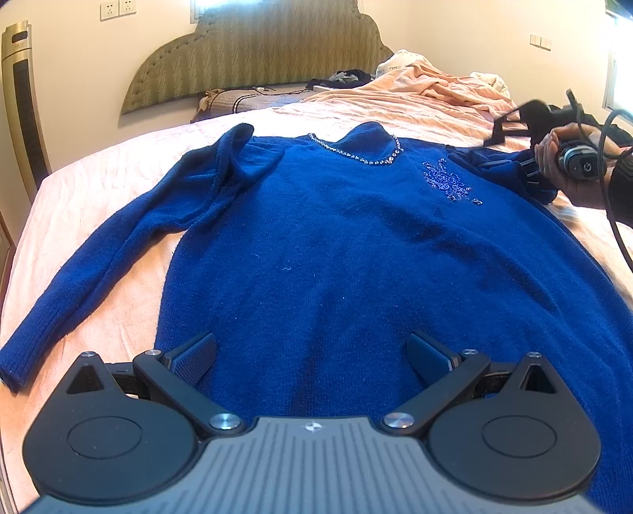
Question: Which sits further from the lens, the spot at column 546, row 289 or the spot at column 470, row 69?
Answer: The spot at column 470, row 69.

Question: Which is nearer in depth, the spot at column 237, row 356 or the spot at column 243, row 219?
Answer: The spot at column 237, row 356.

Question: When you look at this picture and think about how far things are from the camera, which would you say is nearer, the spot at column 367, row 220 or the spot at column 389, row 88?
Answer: The spot at column 367, row 220.

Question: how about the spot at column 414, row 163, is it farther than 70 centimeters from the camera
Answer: No.

